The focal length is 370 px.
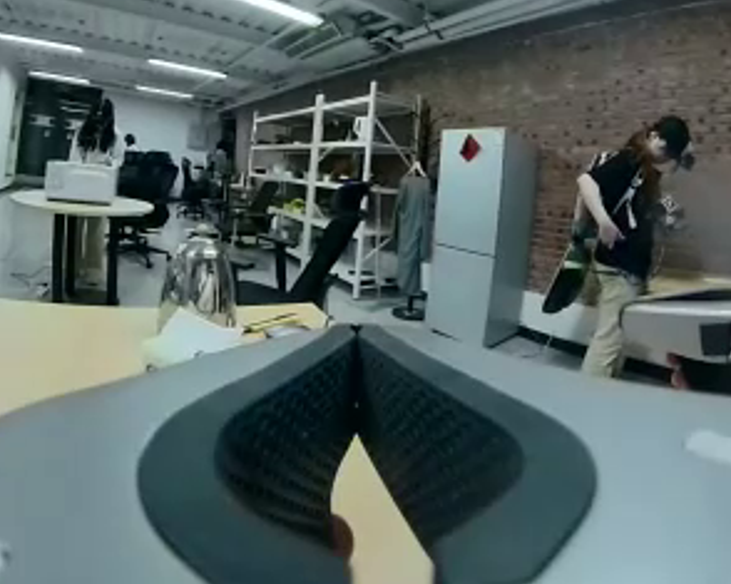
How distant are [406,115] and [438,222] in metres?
1.430

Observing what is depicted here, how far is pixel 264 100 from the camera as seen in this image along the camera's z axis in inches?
189.29

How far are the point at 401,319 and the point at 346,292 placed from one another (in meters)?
0.699

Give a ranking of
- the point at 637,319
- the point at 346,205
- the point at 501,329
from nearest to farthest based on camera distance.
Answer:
the point at 637,319 < the point at 346,205 < the point at 501,329

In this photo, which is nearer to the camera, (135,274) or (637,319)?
(637,319)

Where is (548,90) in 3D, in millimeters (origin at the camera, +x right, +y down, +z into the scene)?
(1406, -1399, 2347)

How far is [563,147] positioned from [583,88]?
455mm

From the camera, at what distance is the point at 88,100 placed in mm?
4014

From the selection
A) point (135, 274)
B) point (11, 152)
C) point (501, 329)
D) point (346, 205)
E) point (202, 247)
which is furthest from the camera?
point (11, 152)

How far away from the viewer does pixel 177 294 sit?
0.652 metres

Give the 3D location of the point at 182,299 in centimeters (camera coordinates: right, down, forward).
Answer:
(-32.1, 2.7, 64.6)

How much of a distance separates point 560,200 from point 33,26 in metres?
6.328

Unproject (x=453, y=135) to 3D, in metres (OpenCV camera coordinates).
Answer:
(0.631, -1.051, 2.396)

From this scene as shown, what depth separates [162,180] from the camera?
3510 mm

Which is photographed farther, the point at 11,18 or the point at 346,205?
the point at 11,18

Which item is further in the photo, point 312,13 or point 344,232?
point 312,13

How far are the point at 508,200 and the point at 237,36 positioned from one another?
11.650ft

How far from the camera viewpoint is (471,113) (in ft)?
9.498

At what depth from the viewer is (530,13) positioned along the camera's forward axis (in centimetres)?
209.7

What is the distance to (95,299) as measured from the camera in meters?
2.421

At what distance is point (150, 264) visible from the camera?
132.45 inches

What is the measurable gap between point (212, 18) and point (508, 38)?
3.254 meters

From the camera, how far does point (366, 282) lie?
3.550 metres
